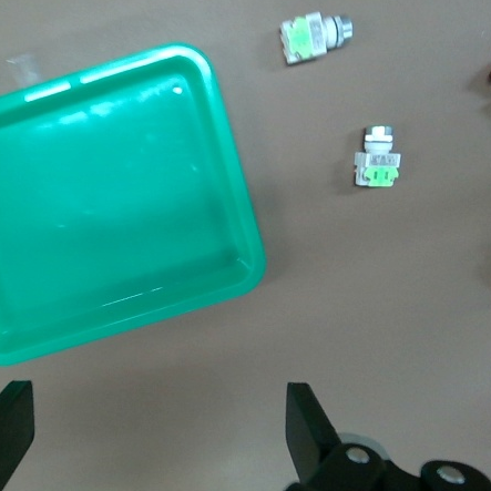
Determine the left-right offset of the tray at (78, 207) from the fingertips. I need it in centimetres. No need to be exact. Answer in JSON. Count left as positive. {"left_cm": 11}
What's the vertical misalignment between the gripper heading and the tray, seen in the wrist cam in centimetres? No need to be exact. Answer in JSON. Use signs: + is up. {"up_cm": 6}
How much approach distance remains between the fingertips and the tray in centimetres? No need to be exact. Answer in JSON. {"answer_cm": 30}
